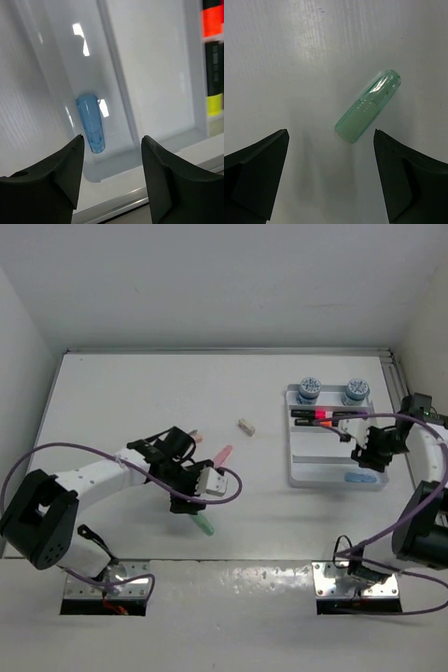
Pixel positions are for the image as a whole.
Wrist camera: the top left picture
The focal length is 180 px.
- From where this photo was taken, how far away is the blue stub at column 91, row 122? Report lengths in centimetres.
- Along the camera's viewing axis, the blue stub at column 91, row 122 is 23.5 centimetres out.
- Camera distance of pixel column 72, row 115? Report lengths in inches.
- From where the picture was taken, pixel column 72, row 115 is about 9.5 inches away.
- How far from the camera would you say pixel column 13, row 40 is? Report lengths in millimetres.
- The depth of pixel column 13, row 40 is 202 millimetres.
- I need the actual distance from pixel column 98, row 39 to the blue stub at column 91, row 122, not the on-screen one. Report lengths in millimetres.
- The distance of pixel column 98, row 39 from the blue stub at column 91, row 122 is about 101 millimetres.
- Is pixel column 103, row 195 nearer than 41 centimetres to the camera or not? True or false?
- true
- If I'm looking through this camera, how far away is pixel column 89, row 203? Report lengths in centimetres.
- The range from the camera to pixel column 89, row 203 is 29.6 centimetres.
